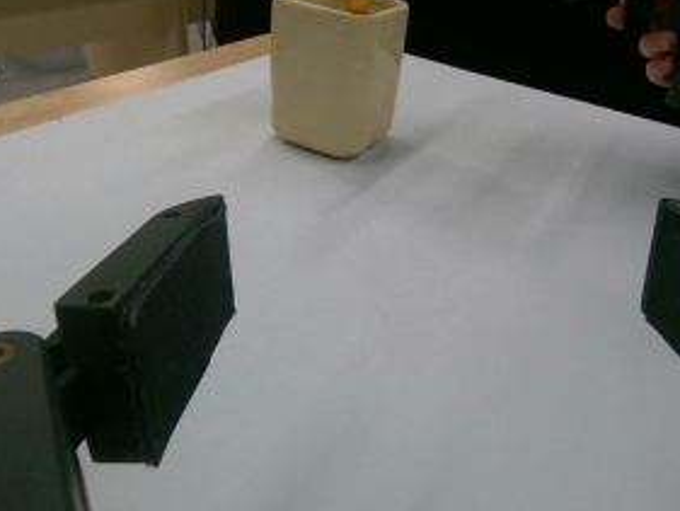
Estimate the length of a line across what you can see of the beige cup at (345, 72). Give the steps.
Real span ≈ 9.4 cm
Edges: (272, 62), (397, 79)
Span in the image = √((397 - 272)² + (79 - 62)²) = 126 px
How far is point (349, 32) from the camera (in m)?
0.35
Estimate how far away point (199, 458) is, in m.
0.20
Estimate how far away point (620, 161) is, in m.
0.47
